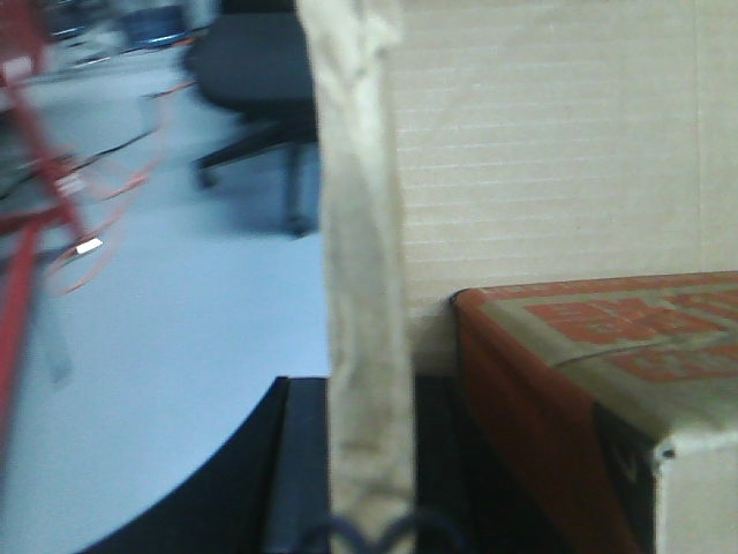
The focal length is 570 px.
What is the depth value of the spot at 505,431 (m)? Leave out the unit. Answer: 0.196
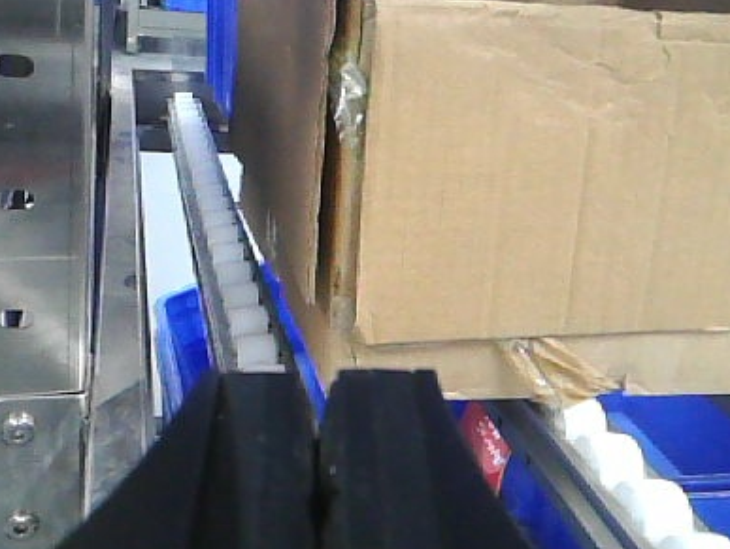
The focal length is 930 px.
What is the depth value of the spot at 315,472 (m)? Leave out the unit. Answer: 0.096
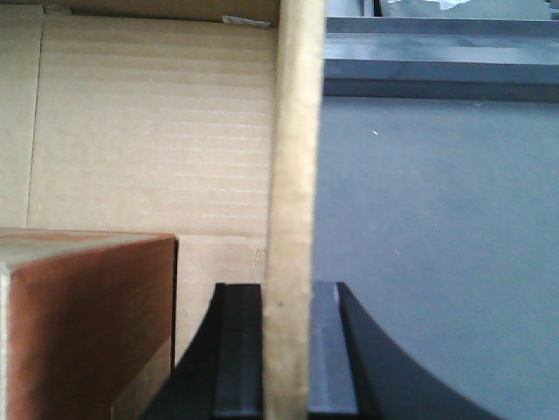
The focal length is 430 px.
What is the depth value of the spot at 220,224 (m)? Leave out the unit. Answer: 0.264
